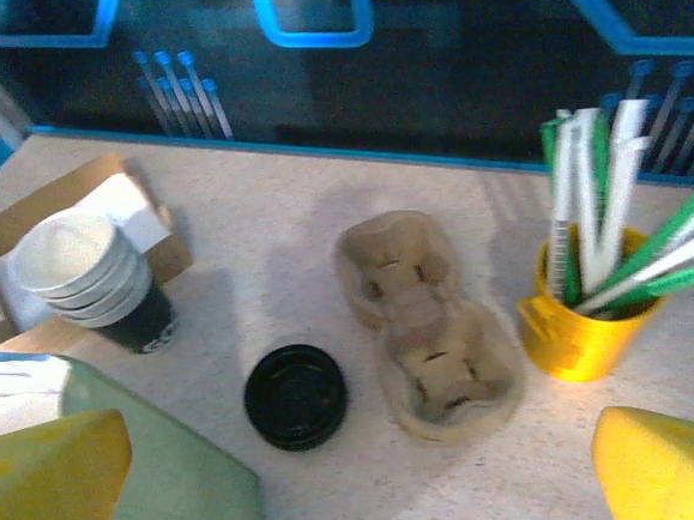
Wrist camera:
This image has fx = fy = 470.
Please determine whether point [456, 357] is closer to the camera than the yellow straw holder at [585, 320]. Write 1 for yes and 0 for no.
0

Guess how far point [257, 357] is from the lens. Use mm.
approximately 481 millimeters

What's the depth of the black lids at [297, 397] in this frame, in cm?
approximately 42.4 centimeters

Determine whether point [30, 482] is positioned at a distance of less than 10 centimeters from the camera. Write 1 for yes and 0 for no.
1

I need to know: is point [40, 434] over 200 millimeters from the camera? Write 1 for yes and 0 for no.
0

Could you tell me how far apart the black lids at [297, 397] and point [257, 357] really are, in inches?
approximately 3.1 inches

